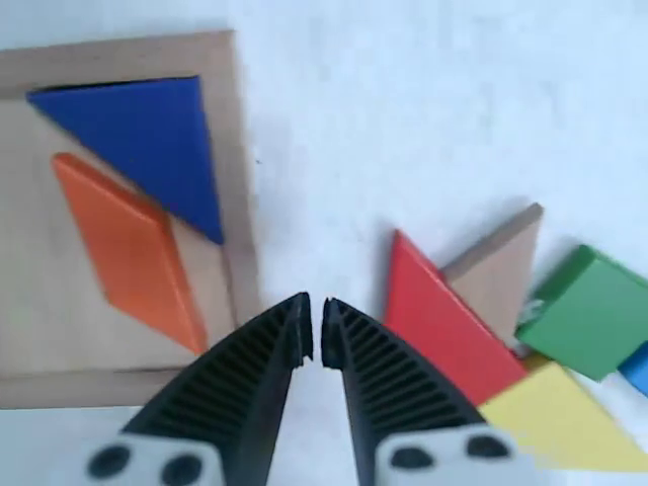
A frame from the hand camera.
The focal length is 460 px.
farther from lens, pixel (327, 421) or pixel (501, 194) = Pixel (327, 421).
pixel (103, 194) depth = 5.3 in.
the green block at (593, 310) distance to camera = 5.5 in.
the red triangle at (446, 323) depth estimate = 5.7 in.
